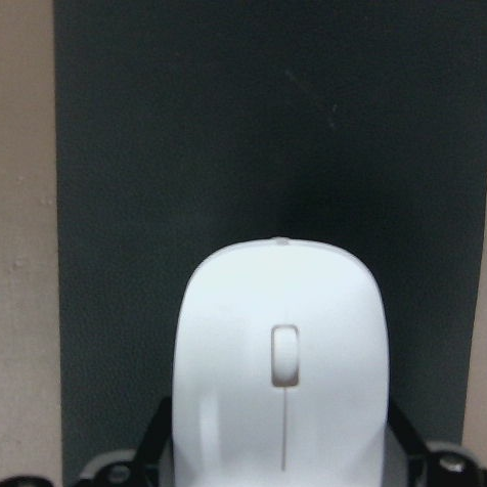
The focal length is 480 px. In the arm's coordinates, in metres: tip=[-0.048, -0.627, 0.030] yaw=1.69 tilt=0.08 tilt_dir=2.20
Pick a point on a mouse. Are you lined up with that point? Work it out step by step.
Mouse: at (279, 384)
Going straight down, the gripper lands at: (272, 416)
Offset right in the image ≈ -0.003 m
Offset up in the image ≈ 0.024 m
Image right, in the arm's axes = (cos(yaw), sin(yaw)) = (cos(1.69), sin(1.69)) = (-0.119, 0.993)
Image up, in the arm's axes = (-sin(yaw), cos(yaw)) = (-0.993, -0.119)
Move = offset right × image right + offset up × image up = -0.003 × (-0.119, 0.993) + 0.024 × (-0.993, -0.119) = (-0.023, -0.006) m
Target = tip + move = (-0.048, -0.627) + (-0.023, -0.006) = (-0.071, -0.633) m
Distance to move = √((-0.023)² + (-0.006)²) = 0.024 m
Lined up (within 0.02 m)? 0.024 ≥ 0.02, so no
